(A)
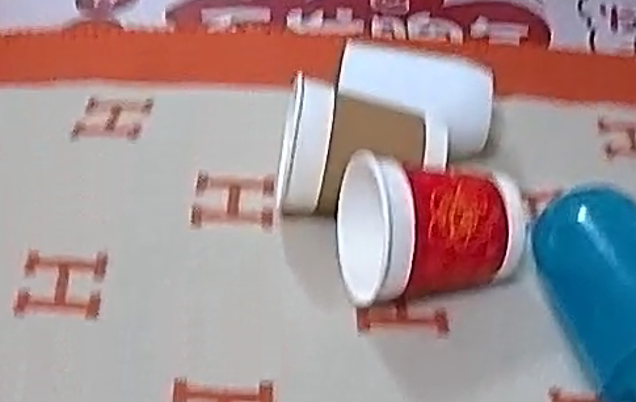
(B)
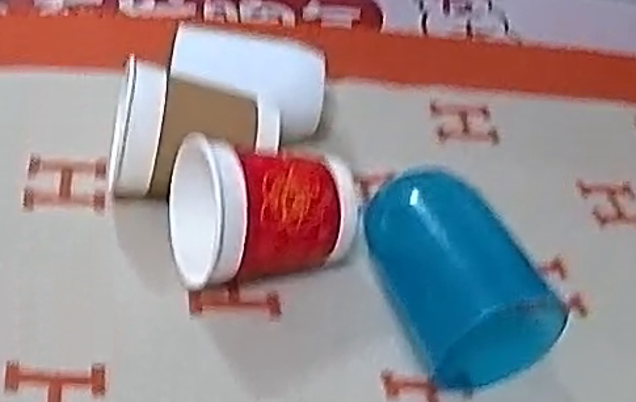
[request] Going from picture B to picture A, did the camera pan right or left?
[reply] left
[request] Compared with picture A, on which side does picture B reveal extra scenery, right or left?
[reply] right
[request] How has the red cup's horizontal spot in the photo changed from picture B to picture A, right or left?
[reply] right
